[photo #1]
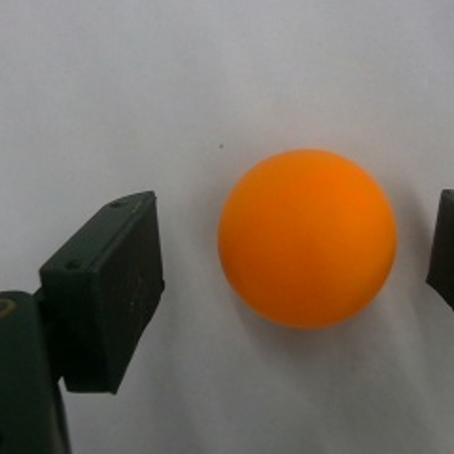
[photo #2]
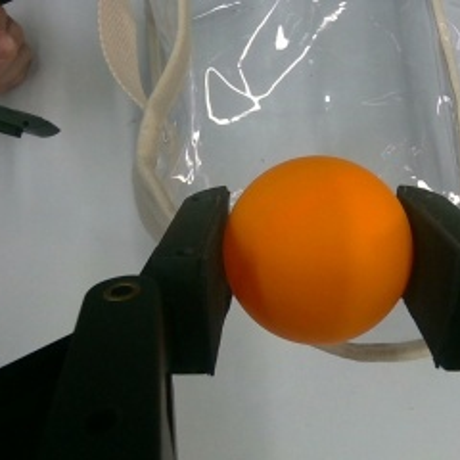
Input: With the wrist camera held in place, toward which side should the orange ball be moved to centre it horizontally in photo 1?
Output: Left.
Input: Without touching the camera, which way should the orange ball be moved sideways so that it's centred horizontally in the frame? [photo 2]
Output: Left.
